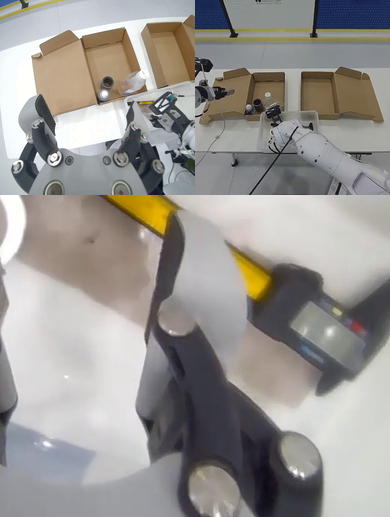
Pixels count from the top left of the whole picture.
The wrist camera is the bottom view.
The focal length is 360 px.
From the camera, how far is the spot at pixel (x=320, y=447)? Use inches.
around 10 in
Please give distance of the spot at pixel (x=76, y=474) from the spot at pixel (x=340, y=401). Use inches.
around 6 in
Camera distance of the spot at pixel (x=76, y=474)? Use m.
around 0.22 m
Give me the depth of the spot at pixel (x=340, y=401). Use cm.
around 25 cm
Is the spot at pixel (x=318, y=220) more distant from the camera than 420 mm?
no
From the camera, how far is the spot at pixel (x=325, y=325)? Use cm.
around 19 cm
